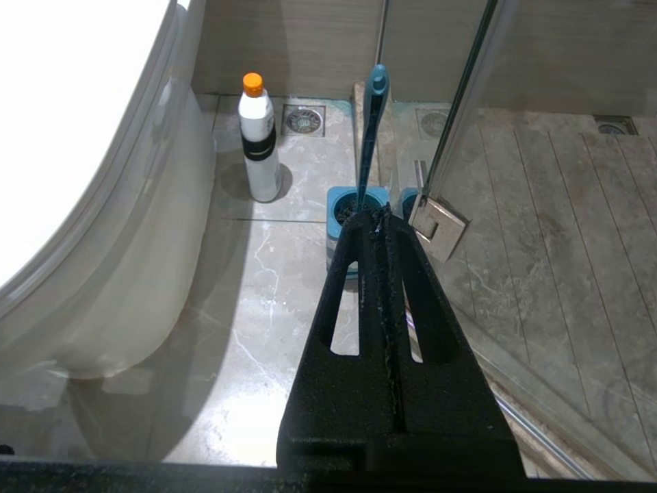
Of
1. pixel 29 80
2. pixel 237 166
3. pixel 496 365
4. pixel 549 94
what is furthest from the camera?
pixel 237 166

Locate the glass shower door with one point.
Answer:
(440,219)

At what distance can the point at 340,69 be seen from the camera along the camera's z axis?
927 mm

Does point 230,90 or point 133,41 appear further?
point 230,90

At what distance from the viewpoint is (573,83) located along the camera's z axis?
306mm

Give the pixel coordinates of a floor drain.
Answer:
(303,121)

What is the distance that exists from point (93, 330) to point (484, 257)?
18.25 inches

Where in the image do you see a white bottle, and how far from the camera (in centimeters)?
[260,146], 72.4 centimeters

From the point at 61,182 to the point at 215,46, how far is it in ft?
2.003

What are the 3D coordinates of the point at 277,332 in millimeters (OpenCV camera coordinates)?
(-85, 142, 731)

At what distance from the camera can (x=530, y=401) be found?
64.5 cm

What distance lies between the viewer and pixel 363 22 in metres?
0.841

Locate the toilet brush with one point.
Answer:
[371, 137]

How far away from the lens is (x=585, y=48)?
0.942 feet

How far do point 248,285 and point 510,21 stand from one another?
576 millimetres

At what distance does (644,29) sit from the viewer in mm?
260

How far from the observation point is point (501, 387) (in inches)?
25.59

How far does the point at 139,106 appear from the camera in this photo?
0.445 m

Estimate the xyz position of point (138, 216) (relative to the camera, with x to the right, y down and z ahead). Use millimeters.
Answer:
(-202, -33, 466)

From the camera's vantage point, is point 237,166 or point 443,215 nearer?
point 443,215

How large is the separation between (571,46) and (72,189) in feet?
1.313
